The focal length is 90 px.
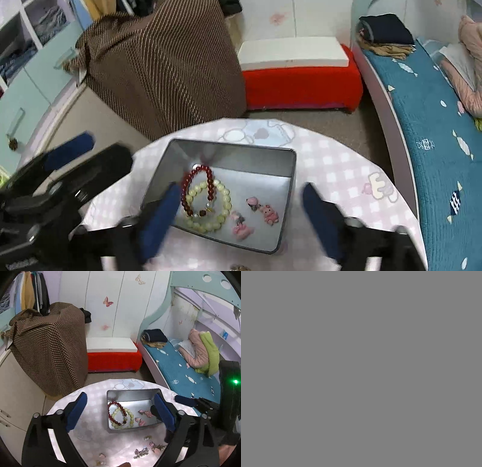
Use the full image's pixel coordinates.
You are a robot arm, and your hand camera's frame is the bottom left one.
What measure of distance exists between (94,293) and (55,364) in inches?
35.93

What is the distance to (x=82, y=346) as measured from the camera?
0.77 m

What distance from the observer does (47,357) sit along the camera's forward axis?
0.42 metres

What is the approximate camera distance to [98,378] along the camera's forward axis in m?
1.17

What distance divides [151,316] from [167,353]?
21.97 inches

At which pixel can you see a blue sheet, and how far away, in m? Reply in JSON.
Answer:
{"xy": [180, 370], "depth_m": 0.894}

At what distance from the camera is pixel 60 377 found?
1.653 ft

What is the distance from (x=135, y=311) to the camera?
41.07 inches

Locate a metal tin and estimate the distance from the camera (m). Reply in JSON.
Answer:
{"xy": [132, 391], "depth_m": 0.223}

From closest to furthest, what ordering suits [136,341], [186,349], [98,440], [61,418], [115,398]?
[61,418] < [98,440] < [115,398] < [186,349] < [136,341]

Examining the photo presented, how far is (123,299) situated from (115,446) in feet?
4.16

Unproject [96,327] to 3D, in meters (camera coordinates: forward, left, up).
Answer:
(1.112, 0.312, 0.533)

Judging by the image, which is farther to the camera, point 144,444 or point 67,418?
point 144,444

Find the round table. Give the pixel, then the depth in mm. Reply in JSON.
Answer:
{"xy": [93, 421], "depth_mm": 207}

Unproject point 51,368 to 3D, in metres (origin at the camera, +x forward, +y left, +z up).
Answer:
(0.471, 0.437, -0.001)

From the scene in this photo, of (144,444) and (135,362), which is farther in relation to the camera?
(135,362)

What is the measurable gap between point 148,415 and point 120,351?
90.8 centimetres

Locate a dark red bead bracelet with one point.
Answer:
[110,414]

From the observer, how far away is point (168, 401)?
280mm

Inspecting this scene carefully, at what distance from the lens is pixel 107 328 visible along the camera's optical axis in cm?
115.2

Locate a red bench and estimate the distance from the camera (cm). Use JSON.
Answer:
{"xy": [114, 359], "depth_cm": 109.2}

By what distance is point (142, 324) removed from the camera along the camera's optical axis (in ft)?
3.84

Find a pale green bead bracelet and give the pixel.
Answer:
(131, 415)
